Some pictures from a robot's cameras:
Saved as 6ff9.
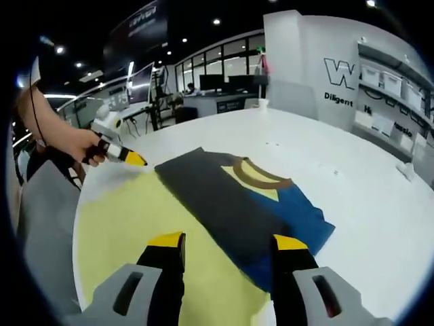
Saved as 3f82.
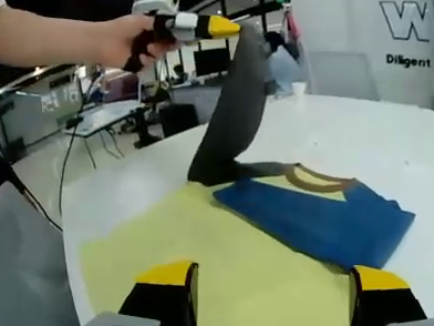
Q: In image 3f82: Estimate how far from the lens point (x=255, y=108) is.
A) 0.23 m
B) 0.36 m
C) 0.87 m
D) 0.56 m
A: B
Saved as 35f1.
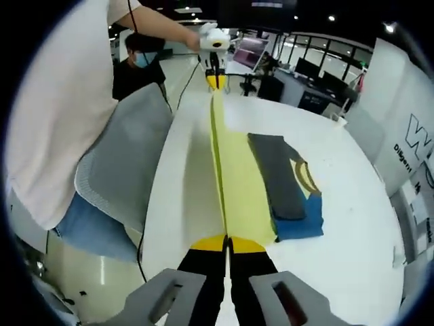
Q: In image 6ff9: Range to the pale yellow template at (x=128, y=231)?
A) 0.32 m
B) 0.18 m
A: B
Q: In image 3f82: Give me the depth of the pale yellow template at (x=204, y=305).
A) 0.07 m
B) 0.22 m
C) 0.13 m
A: B
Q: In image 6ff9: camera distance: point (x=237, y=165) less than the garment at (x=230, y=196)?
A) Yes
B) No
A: B
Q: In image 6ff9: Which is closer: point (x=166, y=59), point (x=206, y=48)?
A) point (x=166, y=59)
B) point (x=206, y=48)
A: B
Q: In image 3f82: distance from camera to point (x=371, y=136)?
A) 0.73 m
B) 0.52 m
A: B
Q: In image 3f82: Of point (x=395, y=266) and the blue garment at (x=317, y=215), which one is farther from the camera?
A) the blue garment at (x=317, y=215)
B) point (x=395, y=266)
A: A
